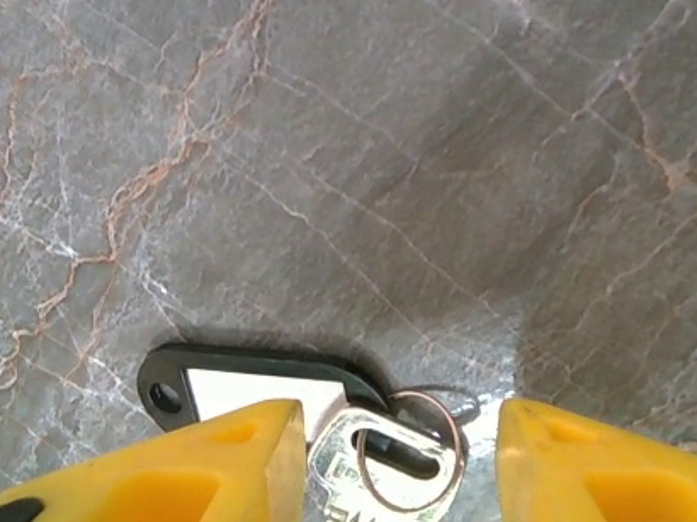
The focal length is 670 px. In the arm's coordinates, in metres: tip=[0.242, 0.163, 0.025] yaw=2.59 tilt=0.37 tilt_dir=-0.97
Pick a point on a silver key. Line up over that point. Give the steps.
Silver key: at (356, 517)
Spot straight below the gripper: (428, 382)
Offset right in the image ~ -0.012 m
Offset up in the image ~ -0.030 m
Image right, in the arm's axes = (cos(yaw), sin(yaw)) = (cos(2.59), sin(2.59)) = (-0.852, 0.524)
Image up, in the arm's axes = (-sin(yaw), cos(yaw)) = (-0.524, -0.852)
Move = offset right * image right + offset up * image up = -0.012 * (-0.852, 0.524) + (-0.030) * (-0.524, -0.852) = (0.026, 0.019) m
Goal = tip + move = (0.242, 0.163) + (0.026, 0.019) = (0.268, 0.182) m
Length of the move = sqrt(0.026**2 + 0.019**2) = 0.032 m
Lined up already (within 0.02 m)? 0.032 >= 0.02, so no
